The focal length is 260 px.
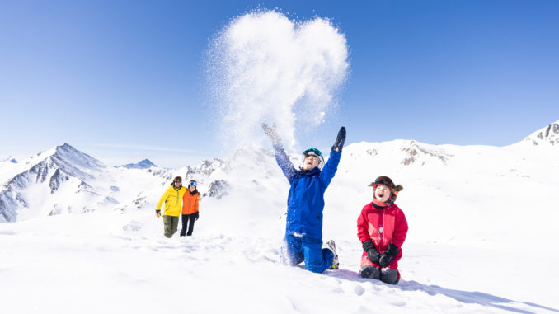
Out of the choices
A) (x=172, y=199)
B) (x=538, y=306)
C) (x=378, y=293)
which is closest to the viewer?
(x=378, y=293)

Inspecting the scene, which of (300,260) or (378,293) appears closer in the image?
(378,293)

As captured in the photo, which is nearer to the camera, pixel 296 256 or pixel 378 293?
pixel 378 293

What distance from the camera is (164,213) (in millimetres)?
10711

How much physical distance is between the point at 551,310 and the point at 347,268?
12.2ft

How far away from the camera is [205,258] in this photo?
498 cm

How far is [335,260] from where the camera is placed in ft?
19.2

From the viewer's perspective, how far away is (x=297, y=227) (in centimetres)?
546

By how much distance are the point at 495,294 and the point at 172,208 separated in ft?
33.9

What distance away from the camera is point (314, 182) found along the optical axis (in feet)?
18.4

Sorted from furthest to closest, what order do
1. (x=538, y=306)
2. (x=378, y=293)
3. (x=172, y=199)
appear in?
(x=172, y=199) > (x=538, y=306) > (x=378, y=293)

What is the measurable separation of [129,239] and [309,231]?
4.84 m

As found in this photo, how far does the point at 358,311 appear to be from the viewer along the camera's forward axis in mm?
3043

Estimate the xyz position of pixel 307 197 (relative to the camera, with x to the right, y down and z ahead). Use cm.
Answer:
(60, 86, 552)

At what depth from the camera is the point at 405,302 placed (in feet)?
12.4

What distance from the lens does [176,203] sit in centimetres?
1075

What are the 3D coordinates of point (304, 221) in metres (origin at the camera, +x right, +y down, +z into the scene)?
(0.52, 1.34, 5.43)

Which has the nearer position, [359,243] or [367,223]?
[367,223]

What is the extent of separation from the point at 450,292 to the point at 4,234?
31.4 ft

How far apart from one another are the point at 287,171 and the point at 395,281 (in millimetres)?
3139

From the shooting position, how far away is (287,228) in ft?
19.1

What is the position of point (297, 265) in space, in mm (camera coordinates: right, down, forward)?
(386, 2372, 5676)

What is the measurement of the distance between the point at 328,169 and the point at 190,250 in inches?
136
